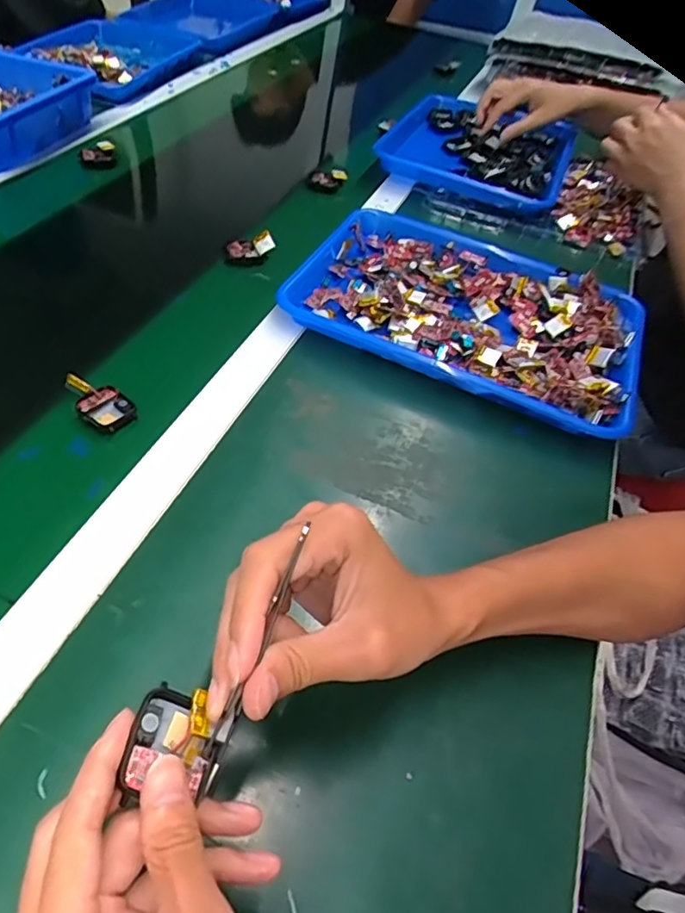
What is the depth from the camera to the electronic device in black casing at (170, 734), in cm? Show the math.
Edges: (165, 682), (123, 808)
Physical span across the view ≈ 5.6 cm
Span in the image = √((165 − 123)² + (808 − 682)²) = 133 px
Focal length ≈ 570 px
Depth = focal length × physical span ÷ span in the image = 570 × 5.6 ÷ 133 = 24.0 cm
